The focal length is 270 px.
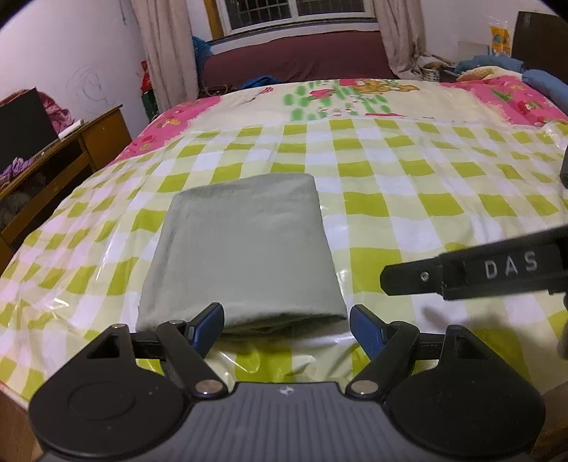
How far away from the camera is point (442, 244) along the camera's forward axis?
0.26 metres

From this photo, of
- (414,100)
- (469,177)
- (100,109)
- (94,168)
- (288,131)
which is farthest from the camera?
(100,109)

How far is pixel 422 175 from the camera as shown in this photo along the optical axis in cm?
36.8

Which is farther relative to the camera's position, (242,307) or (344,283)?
(344,283)

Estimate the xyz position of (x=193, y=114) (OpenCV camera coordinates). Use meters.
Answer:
(-0.372, -0.534, 0.942)

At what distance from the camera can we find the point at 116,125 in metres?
1.18

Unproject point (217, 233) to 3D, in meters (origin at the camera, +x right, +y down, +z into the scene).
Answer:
(-0.073, -0.013, 0.281)

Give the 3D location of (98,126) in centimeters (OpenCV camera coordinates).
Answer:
(-100.1, -63.9, 105.6)

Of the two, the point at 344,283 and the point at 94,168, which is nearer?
the point at 344,283

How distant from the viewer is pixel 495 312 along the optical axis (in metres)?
0.18

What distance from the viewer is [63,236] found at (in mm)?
439

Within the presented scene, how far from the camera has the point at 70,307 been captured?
11.28 inches

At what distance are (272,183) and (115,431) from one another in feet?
1.04

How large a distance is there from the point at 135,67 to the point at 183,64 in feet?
1.65

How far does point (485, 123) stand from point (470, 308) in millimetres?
664

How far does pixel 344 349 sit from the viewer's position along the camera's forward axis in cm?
19.5

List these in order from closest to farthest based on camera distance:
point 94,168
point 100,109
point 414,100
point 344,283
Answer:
point 344,283 < point 414,100 < point 94,168 < point 100,109

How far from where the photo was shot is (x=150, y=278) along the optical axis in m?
0.23

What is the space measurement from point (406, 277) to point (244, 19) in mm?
2701

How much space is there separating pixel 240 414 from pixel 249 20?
8.965ft

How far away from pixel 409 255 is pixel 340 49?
2099mm

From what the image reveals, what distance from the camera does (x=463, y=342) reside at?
76 mm
